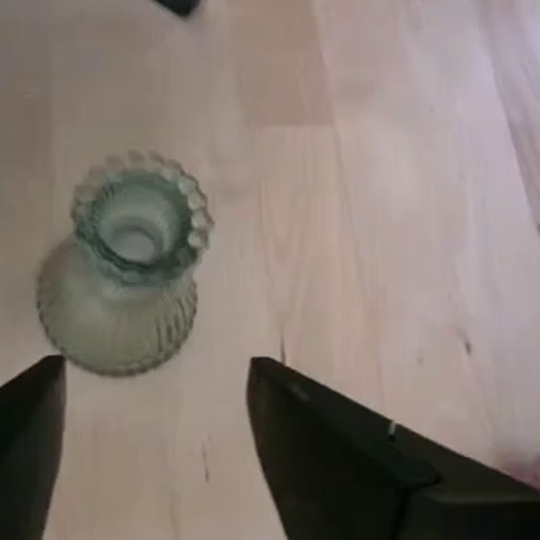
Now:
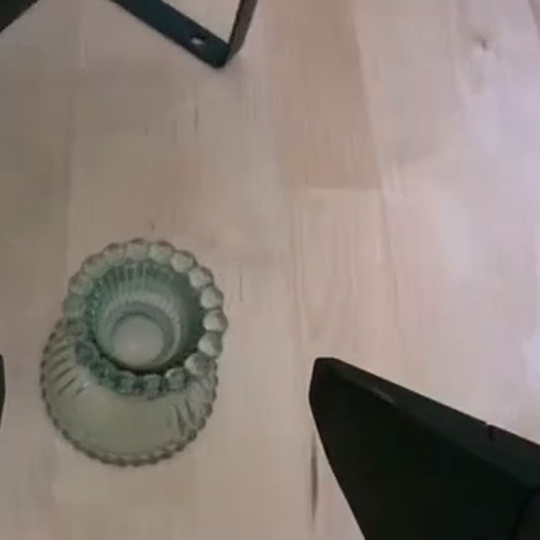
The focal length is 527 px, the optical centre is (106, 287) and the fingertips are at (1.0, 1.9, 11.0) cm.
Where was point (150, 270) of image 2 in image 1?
[143, 180]
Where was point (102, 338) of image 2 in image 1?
[106, 240]
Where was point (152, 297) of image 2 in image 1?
[144, 210]
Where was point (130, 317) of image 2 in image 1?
[123, 232]
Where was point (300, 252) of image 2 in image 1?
[265, 184]
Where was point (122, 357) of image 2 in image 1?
[124, 256]
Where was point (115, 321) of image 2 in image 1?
[116, 226]
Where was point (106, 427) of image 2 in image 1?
[101, 338]
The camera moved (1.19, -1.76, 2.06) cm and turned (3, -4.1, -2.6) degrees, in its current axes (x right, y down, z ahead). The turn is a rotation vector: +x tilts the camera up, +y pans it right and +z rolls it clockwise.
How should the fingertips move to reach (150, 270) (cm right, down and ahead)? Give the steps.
Same point in image 1: (143, 180)
Lens distortion: small
With the camera's turn undone = (143, 180) rotated by (-3, 4.1, 2.6) degrees = (185, 210)
Disparity in y = 210 - 270 = -60 px
Pixels from centre = 210 - 287 = -77 px
Depth = (focal length * move down - pixels from centre * move ahead) / disparity = (527 * (-1.76) - (-77) * 2.06) / (-60) = (-927.52 - (-158.62)) / (-60) = -768.9 / (-60) = 12.8 cm
Right of the camera = (x - centre x) * depth / focal length = (150 - 106) * 12.8 / 527 = 1.1 cm
Down from the camera = (y - centre y) * depth / focal length = (270 - 287) * 12.8 / 527 = -0.4 cm
From the fingertips = (right, down, depth) - fingertips = (1.1, -0.4, 12.8) - (1.0, 1.9, 11.0) = (0.1, -2.3, 1.8) cm
If I closed now, would that point be between the fingertips? no
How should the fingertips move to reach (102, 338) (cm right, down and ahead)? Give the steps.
Same point in image 1: (106, 240)
Lens distortion: small
With the camera's turn undone = (106, 240) rotated by (-3, 4.1, 2.6) degrees = (145, 269)
Disparity in y = 269 - 338 = -69 px
Pixels from centre = 269 - 287 = -18 px
Depth = (focal length * move down - pixels from centre * move ahead) / disparity = (527 * (-1.76) - (-18) * 2.06) / (-69) = (-927.52 - (-37.08)) / (-69) = -890.44 / (-69) = 12.9 cm
Right of the camera = (x - centre x) * depth / focal length = (102 - 106) * 12.9 / 527 = -0.1 cm
Down from the camera = (y - centre y) * depth / focal length = (338 - 287) * 12.9 / 527 = 1.2 cm
From the fingertips = (right, down, depth) - fingertips = (-0.1, 1.2, 12.9) - (1.0, 1.9, 11.0) = (-1.1, -0.7, 1.9) cm
If I closed now, would that point be between the fingertips? no
